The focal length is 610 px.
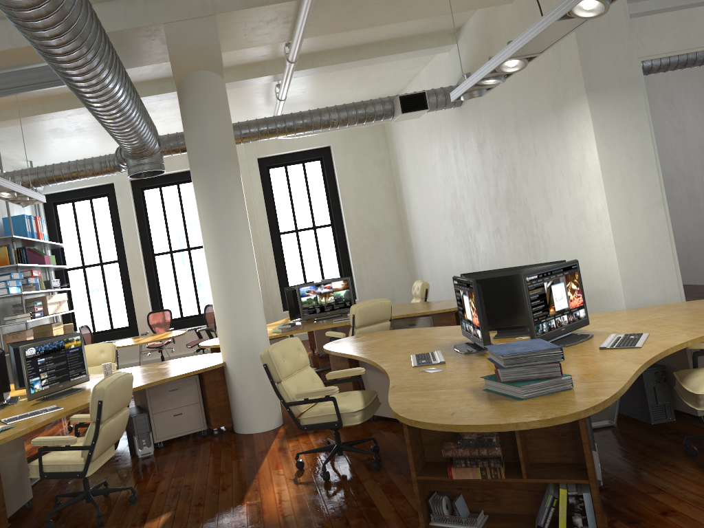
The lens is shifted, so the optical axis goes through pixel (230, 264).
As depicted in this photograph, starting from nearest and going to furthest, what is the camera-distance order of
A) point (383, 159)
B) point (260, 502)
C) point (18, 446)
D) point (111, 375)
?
1. point (260, 502)
2. point (111, 375)
3. point (18, 446)
4. point (383, 159)

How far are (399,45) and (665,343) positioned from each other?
5986 mm

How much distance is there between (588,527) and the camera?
2.90 m

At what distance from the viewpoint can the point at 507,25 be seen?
715 centimetres

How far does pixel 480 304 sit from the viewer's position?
14.3 ft

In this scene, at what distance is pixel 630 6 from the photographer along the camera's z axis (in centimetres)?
859

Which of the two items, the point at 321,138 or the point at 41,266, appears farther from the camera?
the point at 321,138

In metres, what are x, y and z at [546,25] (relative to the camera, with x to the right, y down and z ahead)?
(2.09, -1.58, 4.03)

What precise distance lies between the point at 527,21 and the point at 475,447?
5.48 meters

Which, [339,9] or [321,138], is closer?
[339,9]

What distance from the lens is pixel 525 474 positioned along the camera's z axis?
3.02 meters

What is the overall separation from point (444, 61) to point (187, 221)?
38.1 feet

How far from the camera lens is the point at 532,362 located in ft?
10.4

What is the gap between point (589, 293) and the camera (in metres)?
6.41

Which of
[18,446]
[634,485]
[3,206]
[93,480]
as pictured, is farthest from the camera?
[3,206]

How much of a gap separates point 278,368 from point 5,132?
275 inches

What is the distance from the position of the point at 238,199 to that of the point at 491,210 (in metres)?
4.13

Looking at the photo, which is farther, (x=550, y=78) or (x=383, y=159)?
(x=383, y=159)

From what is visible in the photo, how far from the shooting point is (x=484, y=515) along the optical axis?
129 inches

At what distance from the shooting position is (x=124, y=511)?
15.0ft

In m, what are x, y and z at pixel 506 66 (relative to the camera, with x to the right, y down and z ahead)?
(2.20, -1.58, 4.86)

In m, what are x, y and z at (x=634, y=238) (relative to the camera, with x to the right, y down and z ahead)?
(3.89, -0.25, 5.87)

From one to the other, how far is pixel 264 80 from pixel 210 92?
2821 mm
